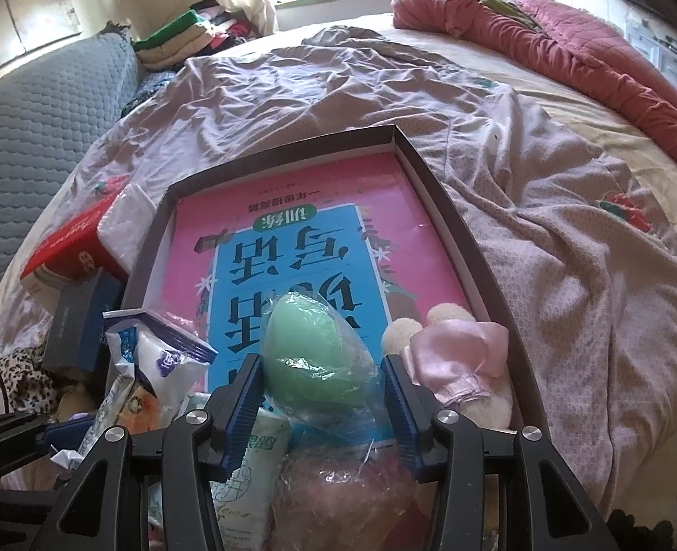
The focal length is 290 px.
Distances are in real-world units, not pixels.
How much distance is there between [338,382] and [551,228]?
178 millimetres

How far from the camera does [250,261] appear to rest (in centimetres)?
20.2

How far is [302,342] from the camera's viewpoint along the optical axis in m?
0.105

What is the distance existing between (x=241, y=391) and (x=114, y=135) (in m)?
0.755

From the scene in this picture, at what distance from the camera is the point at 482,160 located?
216 mm

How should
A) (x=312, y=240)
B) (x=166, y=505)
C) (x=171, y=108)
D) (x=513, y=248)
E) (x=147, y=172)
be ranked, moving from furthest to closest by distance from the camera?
(x=171, y=108)
(x=147, y=172)
(x=312, y=240)
(x=513, y=248)
(x=166, y=505)

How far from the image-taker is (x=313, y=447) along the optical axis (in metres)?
0.109

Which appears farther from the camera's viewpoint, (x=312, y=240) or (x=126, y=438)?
(x=312, y=240)

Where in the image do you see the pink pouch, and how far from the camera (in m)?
(454, 354), 0.105 m

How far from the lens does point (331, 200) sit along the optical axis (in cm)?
22.4

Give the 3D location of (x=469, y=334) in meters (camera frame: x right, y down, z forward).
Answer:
(0.052, 0.023, 0.106)

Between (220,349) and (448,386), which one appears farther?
(220,349)

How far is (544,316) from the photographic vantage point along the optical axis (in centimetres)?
13.4

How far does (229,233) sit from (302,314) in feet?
0.466

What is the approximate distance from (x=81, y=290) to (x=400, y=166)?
0.275 m

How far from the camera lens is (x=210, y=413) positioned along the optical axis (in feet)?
0.241

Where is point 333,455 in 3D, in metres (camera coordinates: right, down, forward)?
(-0.001, 0.073, 0.102)

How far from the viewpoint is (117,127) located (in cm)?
49.7
